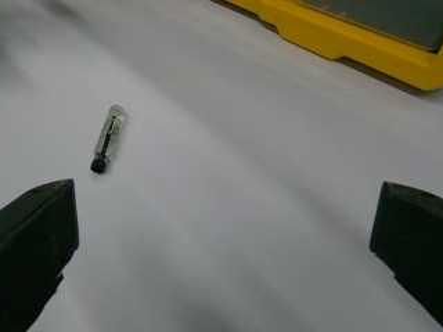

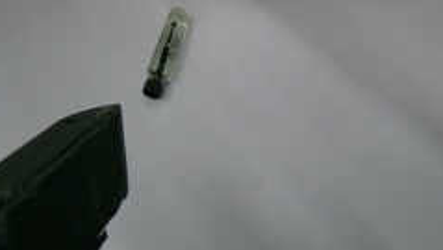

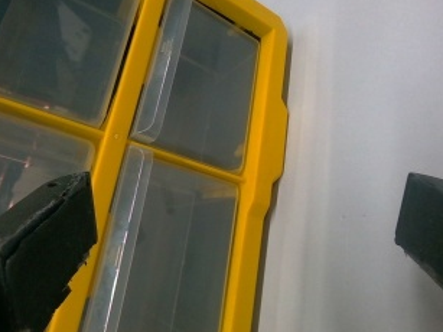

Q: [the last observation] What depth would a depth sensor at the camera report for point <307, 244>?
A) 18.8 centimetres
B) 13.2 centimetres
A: A) 18.8 centimetres
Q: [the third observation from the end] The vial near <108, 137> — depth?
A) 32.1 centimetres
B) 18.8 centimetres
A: B) 18.8 centimetres
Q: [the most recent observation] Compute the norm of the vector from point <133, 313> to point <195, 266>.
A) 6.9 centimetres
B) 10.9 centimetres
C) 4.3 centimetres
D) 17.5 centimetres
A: C) 4.3 centimetres
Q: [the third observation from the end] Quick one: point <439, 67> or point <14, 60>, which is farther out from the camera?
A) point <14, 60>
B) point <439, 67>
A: A) point <14, 60>
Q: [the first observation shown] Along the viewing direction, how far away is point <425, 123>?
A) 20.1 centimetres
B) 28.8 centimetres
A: A) 20.1 centimetres
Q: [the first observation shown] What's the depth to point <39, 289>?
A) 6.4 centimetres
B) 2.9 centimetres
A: A) 6.4 centimetres
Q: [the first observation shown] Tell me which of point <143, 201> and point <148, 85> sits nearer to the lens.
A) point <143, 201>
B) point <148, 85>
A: A) point <143, 201>
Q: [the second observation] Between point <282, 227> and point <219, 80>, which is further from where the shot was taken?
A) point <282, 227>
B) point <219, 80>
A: B) point <219, 80>
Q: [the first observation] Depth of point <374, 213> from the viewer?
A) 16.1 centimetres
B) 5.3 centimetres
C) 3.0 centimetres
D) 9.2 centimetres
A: A) 16.1 centimetres
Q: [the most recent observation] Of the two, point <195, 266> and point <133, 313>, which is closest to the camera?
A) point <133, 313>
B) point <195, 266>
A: A) point <133, 313>
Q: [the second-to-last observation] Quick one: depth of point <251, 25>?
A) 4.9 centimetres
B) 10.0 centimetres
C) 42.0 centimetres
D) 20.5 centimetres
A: D) 20.5 centimetres
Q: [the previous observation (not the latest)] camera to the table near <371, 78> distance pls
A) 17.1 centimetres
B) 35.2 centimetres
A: A) 17.1 centimetres
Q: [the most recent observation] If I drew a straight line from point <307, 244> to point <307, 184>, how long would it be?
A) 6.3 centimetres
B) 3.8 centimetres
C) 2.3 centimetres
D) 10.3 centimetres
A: B) 3.8 centimetres
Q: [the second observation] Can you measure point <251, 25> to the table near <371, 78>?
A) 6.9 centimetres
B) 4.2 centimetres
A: A) 6.9 centimetres
